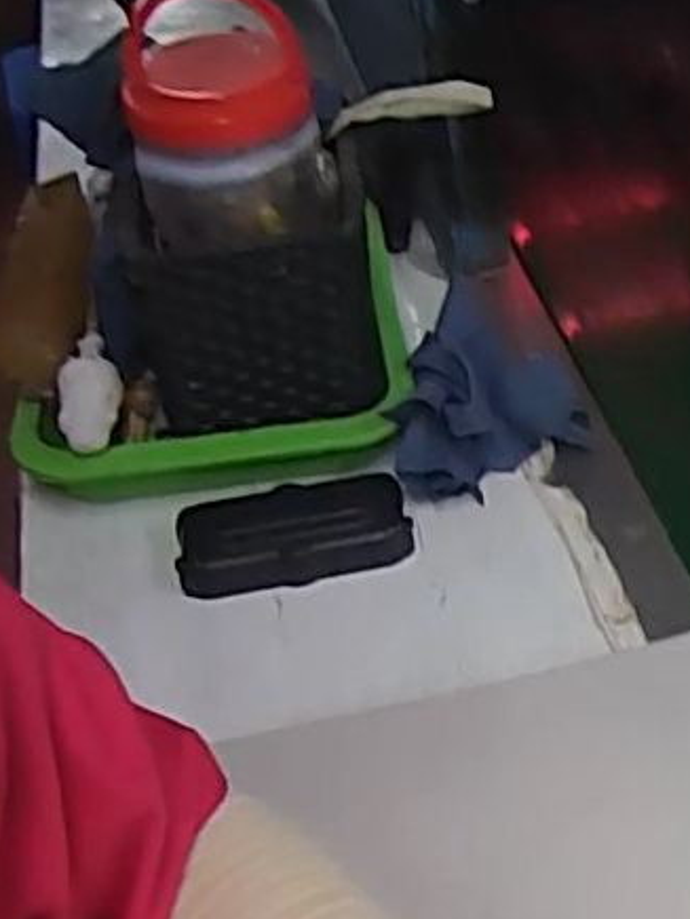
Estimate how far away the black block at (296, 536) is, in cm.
58.8
